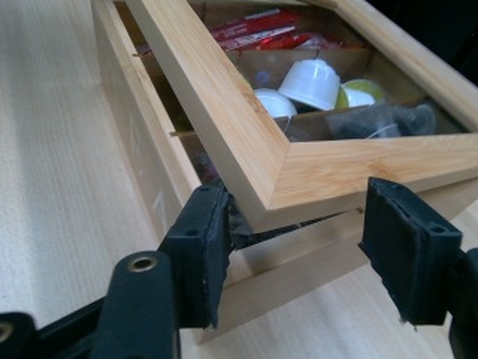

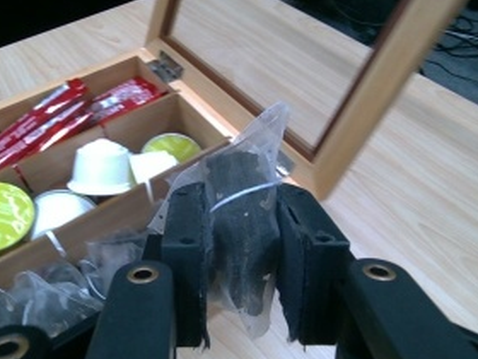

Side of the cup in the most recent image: left.
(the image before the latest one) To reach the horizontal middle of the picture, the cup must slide left.
